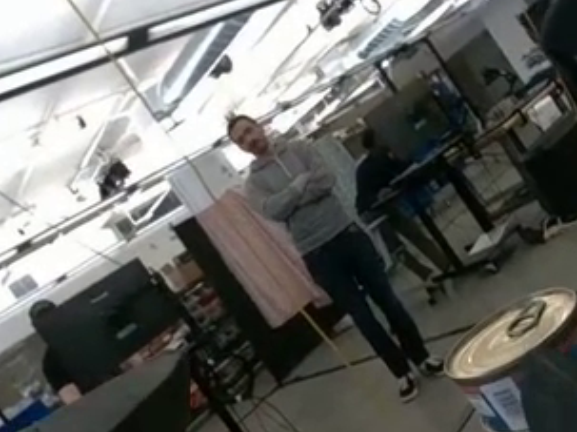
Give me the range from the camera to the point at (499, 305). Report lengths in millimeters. 3680 millimeters
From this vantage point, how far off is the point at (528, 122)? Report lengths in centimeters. 475.7 centimeters
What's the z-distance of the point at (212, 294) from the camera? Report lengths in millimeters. 4948 millimeters
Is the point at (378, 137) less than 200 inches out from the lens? Yes
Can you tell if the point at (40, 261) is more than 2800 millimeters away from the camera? Yes
